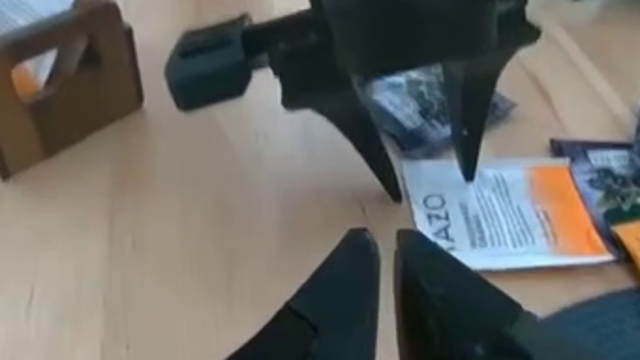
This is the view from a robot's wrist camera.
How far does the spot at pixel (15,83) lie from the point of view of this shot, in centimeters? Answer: 27.0
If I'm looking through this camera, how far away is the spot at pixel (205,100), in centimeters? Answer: 23.7
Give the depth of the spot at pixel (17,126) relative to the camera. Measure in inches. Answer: 10.7
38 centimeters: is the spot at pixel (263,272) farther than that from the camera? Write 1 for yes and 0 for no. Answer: 0
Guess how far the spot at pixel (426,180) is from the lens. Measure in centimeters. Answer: 29.3
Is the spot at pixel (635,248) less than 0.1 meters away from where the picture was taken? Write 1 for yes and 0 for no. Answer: 0
